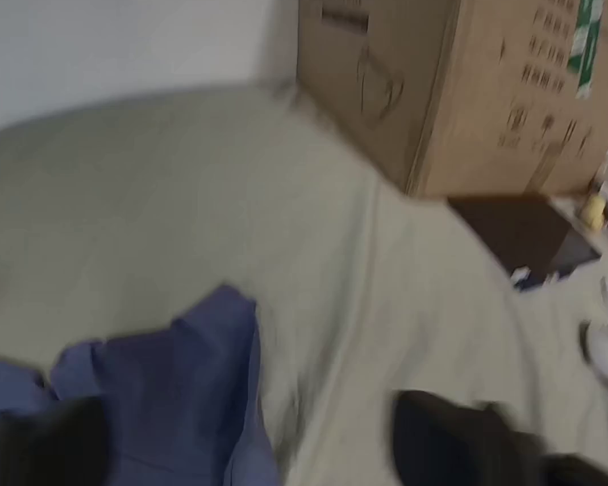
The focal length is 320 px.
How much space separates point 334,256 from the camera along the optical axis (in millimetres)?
332

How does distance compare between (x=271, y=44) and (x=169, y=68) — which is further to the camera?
(x=271, y=44)

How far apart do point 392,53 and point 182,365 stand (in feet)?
1.502

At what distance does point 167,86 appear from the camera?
29.63 inches

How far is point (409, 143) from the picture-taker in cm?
41.1

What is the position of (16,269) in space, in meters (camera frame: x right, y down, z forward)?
(-0.321, 0.027, 0.264)

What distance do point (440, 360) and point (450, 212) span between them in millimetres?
235

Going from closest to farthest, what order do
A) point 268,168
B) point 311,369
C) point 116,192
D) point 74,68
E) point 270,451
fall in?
point 270,451 < point 311,369 < point 116,192 < point 268,168 < point 74,68

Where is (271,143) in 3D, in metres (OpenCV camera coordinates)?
(-0.050, -0.164, 0.516)

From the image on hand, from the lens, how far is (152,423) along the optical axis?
18.3 centimetres

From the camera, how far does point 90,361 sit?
20.6 cm

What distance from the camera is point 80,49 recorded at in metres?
0.595

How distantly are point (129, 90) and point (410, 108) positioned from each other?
71.9cm

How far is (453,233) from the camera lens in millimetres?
386

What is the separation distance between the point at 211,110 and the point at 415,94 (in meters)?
0.417

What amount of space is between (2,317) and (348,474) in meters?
0.344

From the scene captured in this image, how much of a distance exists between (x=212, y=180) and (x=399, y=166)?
0.259 metres

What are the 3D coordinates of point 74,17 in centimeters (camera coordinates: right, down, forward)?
(-53.7, -58.2, 53.6)

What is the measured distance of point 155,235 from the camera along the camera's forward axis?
0.328m

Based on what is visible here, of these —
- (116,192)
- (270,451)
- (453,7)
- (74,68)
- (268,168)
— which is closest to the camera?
(270,451)

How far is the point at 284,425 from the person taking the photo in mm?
203

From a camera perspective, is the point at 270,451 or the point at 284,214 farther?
the point at 284,214

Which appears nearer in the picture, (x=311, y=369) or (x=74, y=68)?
(x=311, y=369)
